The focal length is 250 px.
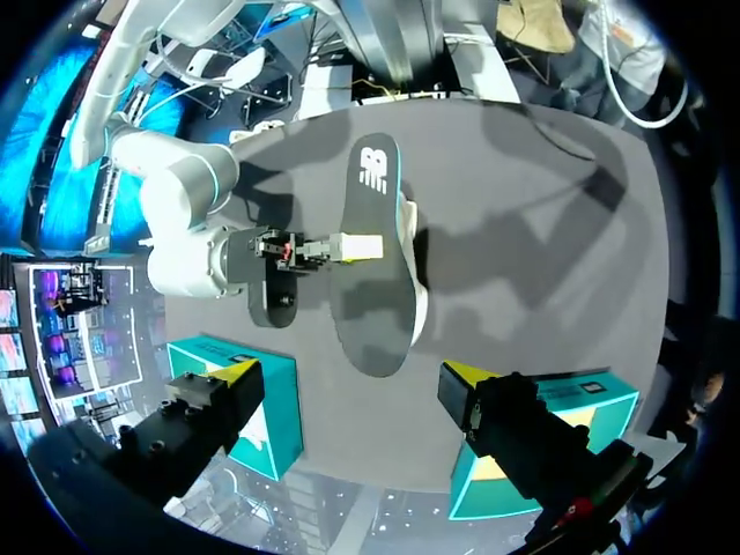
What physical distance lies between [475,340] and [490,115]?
1.599 feet

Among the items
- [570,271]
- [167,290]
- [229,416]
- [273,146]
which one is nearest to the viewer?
[229,416]

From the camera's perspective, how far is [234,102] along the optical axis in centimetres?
160.0

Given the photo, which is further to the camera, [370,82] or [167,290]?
[370,82]

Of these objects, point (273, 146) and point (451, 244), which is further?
point (273, 146)

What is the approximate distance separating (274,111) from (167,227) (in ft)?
5.758

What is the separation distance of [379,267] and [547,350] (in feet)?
1.375

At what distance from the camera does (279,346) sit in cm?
55.3

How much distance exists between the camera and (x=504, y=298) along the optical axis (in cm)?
40.9

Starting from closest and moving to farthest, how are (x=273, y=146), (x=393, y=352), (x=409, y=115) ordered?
(x=393, y=352) → (x=409, y=115) → (x=273, y=146)

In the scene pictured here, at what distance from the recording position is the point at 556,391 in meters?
0.315

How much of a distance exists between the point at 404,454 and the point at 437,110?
797mm

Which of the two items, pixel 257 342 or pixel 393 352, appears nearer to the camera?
pixel 393 352

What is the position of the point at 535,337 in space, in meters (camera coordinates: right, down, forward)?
(0.346, 0.120, 0.387)

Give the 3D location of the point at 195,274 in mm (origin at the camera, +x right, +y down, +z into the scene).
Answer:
(-210, -3, 259)

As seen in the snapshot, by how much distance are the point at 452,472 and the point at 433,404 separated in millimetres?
225

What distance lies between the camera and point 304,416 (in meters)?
0.536

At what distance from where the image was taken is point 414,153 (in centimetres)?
45.6

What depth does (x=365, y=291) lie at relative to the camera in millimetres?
240

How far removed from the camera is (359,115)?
1.611ft

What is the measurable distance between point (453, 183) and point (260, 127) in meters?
0.877

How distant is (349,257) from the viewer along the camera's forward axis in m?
0.231

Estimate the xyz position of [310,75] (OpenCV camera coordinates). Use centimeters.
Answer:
(-22.2, -86.8, 77.5)
